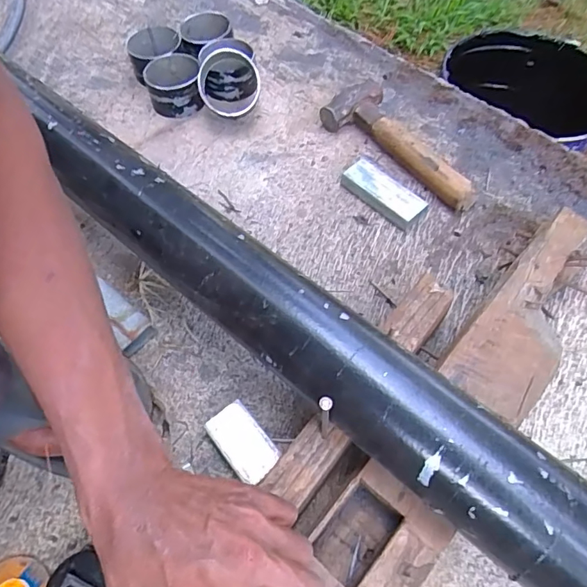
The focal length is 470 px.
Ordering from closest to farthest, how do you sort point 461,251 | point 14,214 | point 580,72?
point 14,214 → point 461,251 → point 580,72

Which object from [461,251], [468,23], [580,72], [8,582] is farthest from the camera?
[468,23]

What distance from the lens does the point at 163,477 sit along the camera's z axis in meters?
0.278

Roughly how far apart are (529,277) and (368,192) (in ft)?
0.646

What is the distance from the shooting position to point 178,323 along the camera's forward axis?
1.552 ft

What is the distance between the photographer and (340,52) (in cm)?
67.1

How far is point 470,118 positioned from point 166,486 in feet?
1.781

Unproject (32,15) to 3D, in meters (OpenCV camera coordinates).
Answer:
(-0.427, -0.454, 0.775)

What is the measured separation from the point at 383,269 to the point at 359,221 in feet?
0.223

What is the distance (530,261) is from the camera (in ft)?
1.387

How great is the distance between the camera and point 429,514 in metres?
0.325

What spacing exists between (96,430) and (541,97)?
0.952m

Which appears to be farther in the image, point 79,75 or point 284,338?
point 79,75

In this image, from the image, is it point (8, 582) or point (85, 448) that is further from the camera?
point (8, 582)

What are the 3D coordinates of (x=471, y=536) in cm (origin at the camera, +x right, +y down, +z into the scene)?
(10.5, 14.3, 28.0)

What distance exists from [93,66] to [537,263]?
2.126 ft

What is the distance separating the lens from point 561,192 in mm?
535

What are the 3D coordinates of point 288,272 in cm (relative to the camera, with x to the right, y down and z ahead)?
(-0.4, -1.6, 35.5)

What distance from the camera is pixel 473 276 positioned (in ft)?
1.595

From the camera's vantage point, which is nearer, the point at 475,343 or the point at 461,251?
the point at 475,343

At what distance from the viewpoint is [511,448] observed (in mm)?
279

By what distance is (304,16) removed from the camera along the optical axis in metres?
0.713

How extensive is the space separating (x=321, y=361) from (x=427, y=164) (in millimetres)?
318
